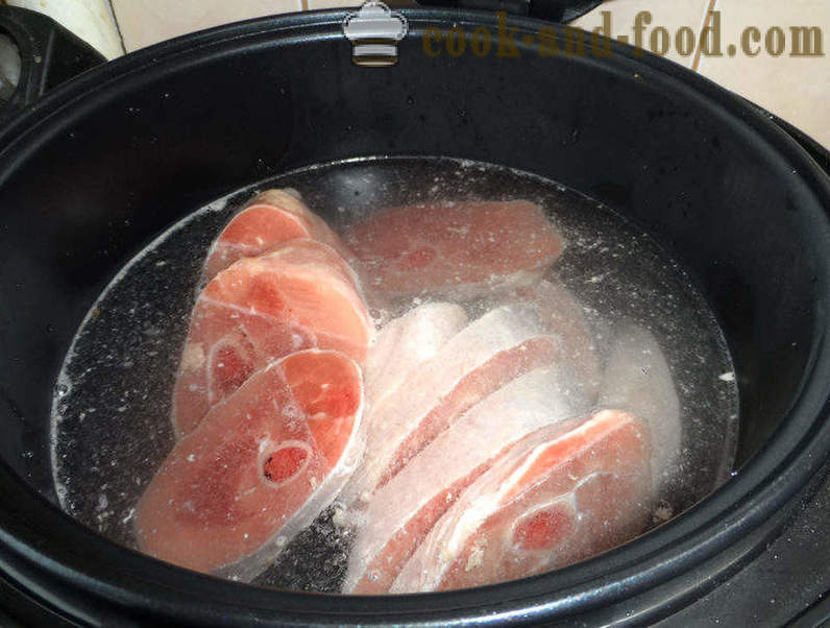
How long do you think the salmon steak at (540, 506) is?
A. 0.060 m
B. 0.035 m
C. 0.105 m

C

Need depth of the salmon steak at (540, 506) from the camera.
A. 0.710 m
B. 0.415 m

B

